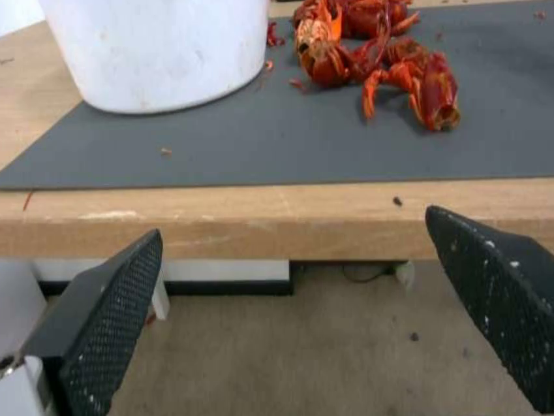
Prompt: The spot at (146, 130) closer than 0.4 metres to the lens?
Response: yes

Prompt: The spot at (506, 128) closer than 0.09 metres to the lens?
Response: no

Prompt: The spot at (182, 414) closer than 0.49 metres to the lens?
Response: no

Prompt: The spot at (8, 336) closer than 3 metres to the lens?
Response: yes

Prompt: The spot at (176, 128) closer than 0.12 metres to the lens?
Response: no

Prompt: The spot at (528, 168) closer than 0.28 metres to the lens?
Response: yes

